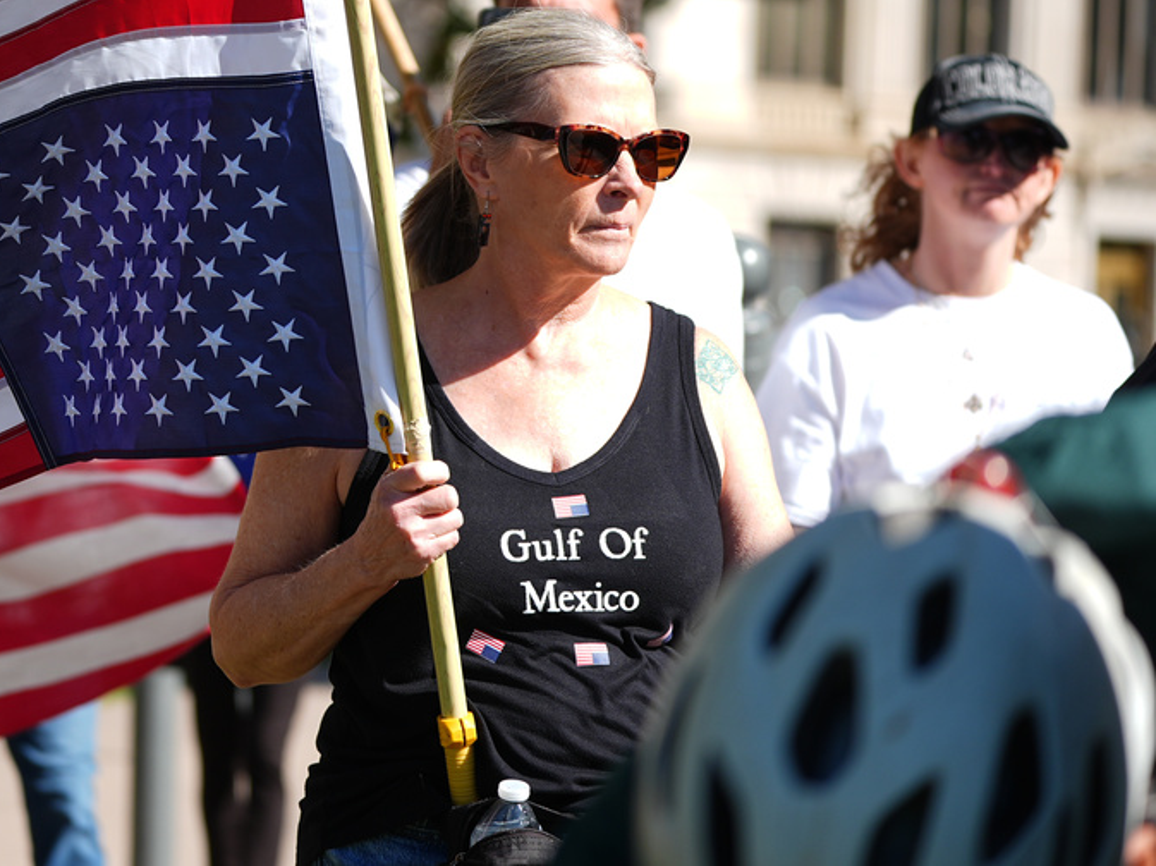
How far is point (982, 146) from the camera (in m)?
8.972
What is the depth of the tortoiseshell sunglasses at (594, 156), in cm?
650.3
